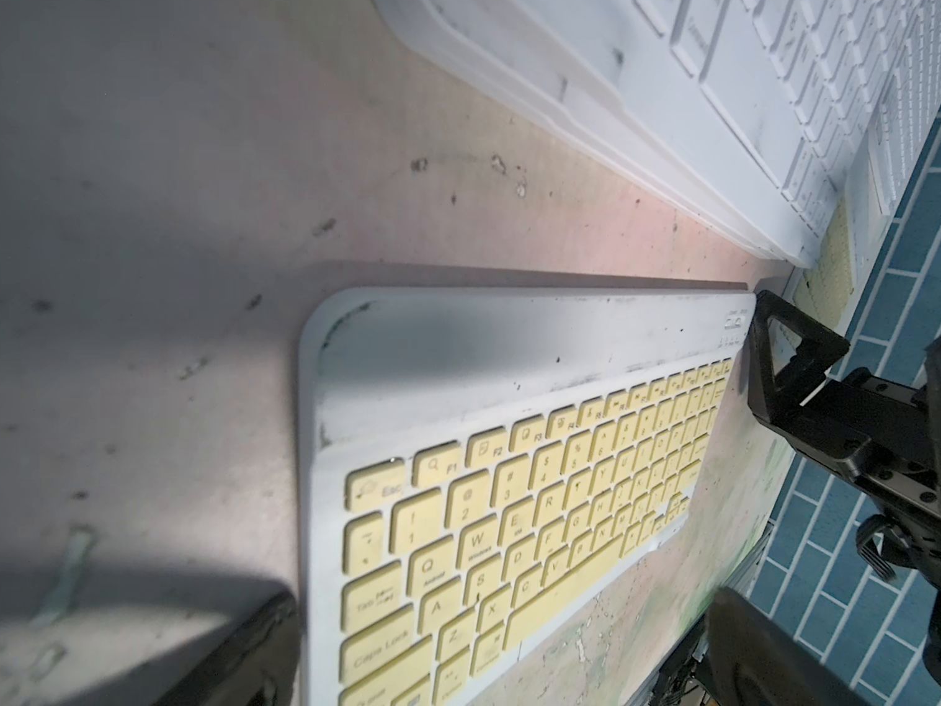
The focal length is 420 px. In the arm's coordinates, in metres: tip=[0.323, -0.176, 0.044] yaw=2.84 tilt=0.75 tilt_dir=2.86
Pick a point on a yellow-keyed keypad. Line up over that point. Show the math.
Yellow-keyed keypad: at (486, 528)
Going straight down, the gripper lands at: (442, 528)
Offset right in the picture ≈ 0.015 m
Offset up in the picture ≈ -0.010 m
Picture right, in the arm's axes = (cos(yaw), sin(yaw)) = (cos(2.84), sin(2.84)) = (-0.955, 0.297)
Picture up, in the arm's axes = (-sin(yaw), cos(yaw)) = (-0.297, -0.955)
Move = offset right × picture right + offset up × picture up = 0.015 × (-0.955, 0.297) + (-0.010) × (-0.297, -0.955) = (-0.011, 0.014) m
Target = tip + move = (0.323, -0.176) + (-0.011, 0.014) = (0.312, -0.162) m
Distance to move = √((-0.011)² + 0.014²) = 0.018 m
Lined up before moving (within 0.02 m)? 0.018 < 0.02, so yes
